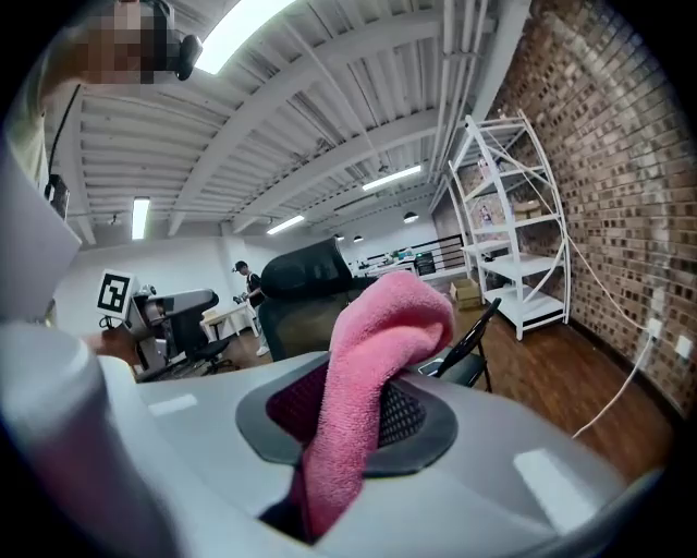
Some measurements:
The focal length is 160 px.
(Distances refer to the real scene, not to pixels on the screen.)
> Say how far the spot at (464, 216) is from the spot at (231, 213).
561 cm.
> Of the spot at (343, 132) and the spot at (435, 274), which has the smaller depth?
The spot at (343, 132).
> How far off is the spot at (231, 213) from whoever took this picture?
336 cm.
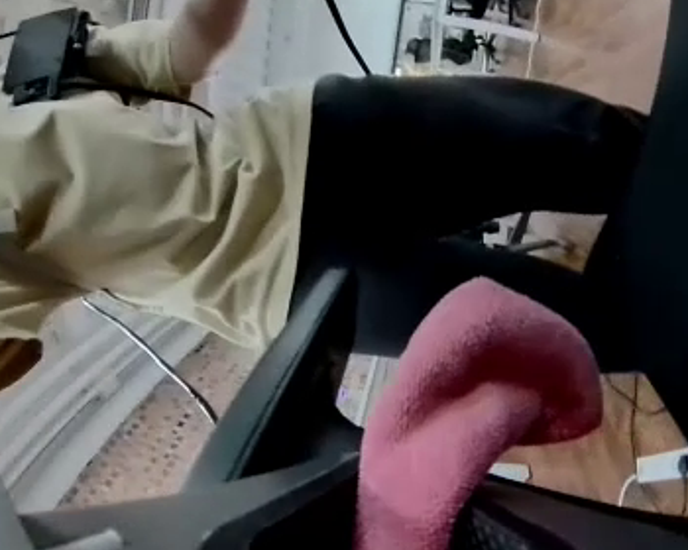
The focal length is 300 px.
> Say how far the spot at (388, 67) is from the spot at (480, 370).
509 cm.
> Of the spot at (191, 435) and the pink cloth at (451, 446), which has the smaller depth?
The pink cloth at (451, 446).
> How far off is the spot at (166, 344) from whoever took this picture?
244 cm.
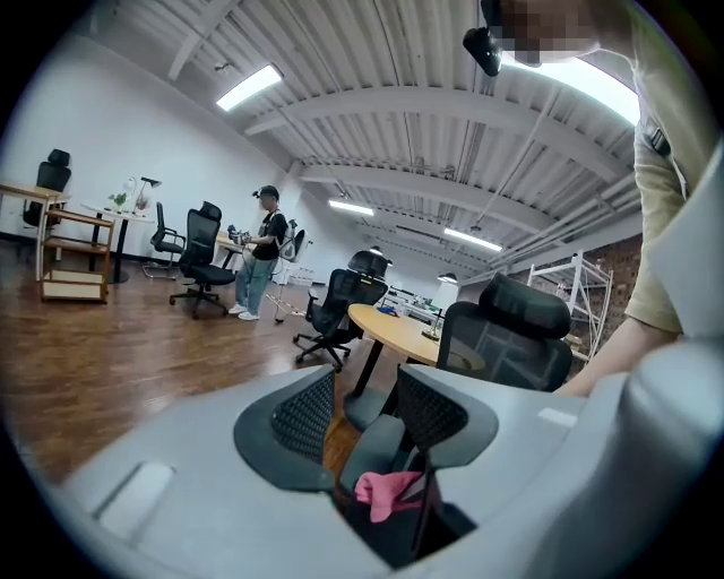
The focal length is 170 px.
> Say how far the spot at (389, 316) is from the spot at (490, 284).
91 cm.
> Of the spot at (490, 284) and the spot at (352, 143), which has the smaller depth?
The spot at (490, 284).
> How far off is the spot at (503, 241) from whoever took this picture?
343 cm.
